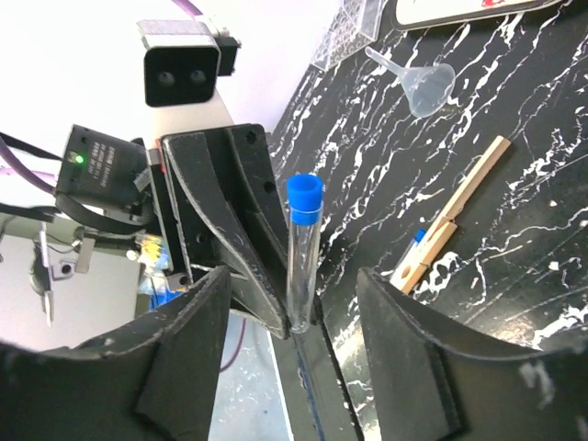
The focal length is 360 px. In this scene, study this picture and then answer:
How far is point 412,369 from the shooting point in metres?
0.07

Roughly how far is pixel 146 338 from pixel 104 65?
2.462 ft

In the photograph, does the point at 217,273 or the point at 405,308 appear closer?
the point at 405,308

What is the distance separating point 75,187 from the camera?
0.794ft

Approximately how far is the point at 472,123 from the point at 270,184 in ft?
0.82

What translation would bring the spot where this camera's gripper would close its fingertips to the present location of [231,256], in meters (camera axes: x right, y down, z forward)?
(-0.034, -0.002, 0.046)

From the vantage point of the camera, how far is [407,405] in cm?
7.1

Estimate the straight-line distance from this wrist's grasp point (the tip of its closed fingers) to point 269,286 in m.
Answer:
0.03

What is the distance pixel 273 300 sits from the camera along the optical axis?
0.17 metres

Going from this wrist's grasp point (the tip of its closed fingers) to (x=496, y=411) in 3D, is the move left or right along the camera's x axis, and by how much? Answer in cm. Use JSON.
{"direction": "right", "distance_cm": 2.7}

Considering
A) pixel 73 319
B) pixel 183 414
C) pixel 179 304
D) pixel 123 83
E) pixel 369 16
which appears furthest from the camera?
pixel 73 319

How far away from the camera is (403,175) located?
422mm

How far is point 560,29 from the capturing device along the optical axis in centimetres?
30.2

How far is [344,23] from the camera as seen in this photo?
62.9cm

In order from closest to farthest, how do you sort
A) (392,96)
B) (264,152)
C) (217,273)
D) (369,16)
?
(217,273), (264,152), (392,96), (369,16)

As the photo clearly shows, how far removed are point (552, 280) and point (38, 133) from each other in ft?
2.90

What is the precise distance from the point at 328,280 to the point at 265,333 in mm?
180

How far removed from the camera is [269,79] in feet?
2.48

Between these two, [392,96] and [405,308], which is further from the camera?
[392,96]

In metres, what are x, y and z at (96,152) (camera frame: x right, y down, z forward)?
(-0.139, -0.050, 0.247)

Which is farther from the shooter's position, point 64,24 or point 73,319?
point 73,319

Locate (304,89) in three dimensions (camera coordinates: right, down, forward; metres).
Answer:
(0.014, -0.267, 0.711)

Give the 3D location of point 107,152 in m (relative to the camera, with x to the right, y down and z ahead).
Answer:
(-0.134, -0.050, 0.251)

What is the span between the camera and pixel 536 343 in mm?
263

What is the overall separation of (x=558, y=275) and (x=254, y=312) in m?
0.23

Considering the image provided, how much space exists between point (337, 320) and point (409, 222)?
0.16 metres

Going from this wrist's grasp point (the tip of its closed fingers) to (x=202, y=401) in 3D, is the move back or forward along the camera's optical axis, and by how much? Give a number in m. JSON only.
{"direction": "back", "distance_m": 0.057}
